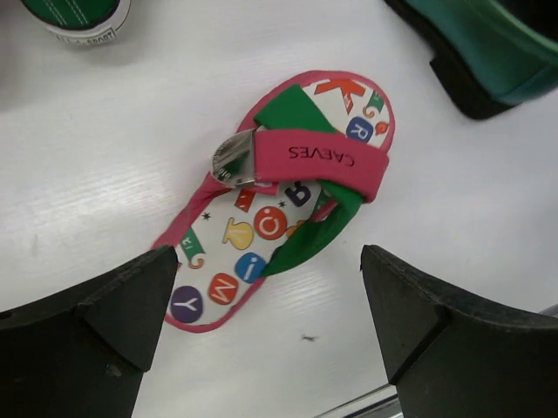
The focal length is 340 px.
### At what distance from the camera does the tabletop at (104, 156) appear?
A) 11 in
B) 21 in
A

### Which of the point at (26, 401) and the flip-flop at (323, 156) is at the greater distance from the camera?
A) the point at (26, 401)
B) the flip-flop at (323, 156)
B

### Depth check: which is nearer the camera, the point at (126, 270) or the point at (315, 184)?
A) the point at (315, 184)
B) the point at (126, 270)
B

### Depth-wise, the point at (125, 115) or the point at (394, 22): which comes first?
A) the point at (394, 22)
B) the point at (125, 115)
B

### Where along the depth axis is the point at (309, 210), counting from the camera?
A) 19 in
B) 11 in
B

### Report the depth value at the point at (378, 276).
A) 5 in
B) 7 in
A

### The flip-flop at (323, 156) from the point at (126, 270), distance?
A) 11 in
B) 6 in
B

